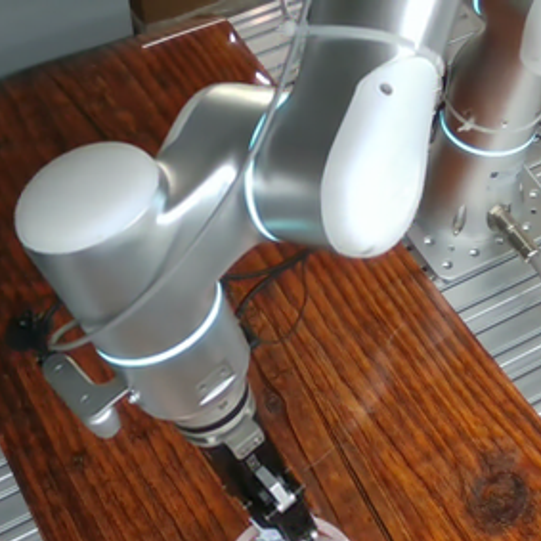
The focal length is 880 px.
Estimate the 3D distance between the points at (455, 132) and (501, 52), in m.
0.14
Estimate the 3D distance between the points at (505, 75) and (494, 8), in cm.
8.5
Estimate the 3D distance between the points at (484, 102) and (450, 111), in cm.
6.5
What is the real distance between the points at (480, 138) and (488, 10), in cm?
17.7
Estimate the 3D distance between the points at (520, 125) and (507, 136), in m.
0.02
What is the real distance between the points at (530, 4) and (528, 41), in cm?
4.6
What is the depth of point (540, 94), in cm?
103.8
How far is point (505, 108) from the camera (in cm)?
104.2
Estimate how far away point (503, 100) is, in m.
1.03
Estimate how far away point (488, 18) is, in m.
0.96
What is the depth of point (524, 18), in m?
0.92
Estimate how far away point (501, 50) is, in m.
0.98
